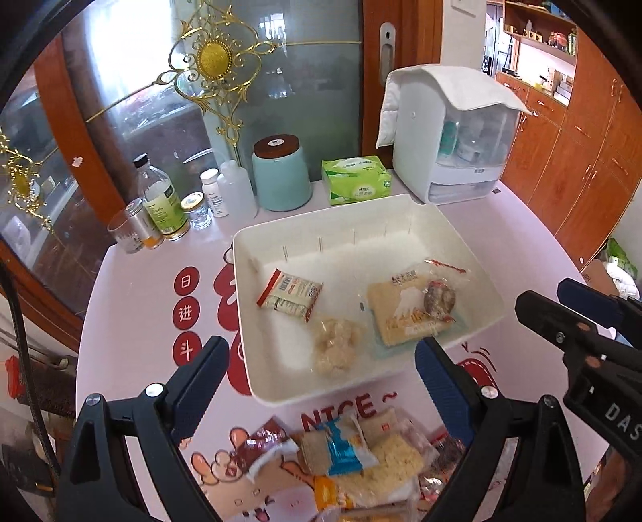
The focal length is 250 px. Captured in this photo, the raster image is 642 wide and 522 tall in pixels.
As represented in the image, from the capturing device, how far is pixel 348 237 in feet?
1.326

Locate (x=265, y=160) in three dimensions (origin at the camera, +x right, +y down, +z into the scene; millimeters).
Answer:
(-94, -196, 394)

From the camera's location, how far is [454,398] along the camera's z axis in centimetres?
6.8

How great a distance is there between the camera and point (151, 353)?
0.316 metres

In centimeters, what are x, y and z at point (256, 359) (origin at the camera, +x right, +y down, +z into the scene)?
(-6.9, 9.5, 25.2)

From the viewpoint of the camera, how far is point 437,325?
294mm

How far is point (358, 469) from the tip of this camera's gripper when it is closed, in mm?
174

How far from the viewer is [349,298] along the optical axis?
0.359 metres

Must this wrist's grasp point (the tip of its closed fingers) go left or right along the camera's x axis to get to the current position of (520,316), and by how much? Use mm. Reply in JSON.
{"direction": "right", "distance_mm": 106}

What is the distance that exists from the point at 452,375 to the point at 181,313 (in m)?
0.395

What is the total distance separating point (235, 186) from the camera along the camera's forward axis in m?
0.413

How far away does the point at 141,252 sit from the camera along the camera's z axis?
45.2cm

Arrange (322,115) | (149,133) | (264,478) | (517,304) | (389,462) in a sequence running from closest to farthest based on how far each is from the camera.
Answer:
(517,304) < (389,462) < (264,478) < (149,133) < (322,115)

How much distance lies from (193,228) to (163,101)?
0.284 meters

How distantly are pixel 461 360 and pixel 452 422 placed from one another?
10.97 inches

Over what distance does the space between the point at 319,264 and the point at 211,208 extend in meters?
0.269

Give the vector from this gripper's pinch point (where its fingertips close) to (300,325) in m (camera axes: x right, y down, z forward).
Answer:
(-0.026, 0.039, 0.208)

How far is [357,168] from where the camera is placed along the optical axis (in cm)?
44.7

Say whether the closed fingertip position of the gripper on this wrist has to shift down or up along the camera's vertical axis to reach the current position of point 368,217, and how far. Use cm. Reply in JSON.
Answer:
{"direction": "up", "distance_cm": 12.2}

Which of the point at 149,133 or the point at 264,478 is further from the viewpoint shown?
the point at 149,133

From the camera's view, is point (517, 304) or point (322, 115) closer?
point (517, 304)

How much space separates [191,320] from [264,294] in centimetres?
13.1

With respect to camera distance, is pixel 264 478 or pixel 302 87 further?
pixel 302 87

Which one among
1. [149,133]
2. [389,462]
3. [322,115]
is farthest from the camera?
[322,115]

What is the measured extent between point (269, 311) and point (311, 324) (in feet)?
0.216

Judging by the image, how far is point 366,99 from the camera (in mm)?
431

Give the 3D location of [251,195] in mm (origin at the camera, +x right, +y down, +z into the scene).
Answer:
(-131, -149, 452)
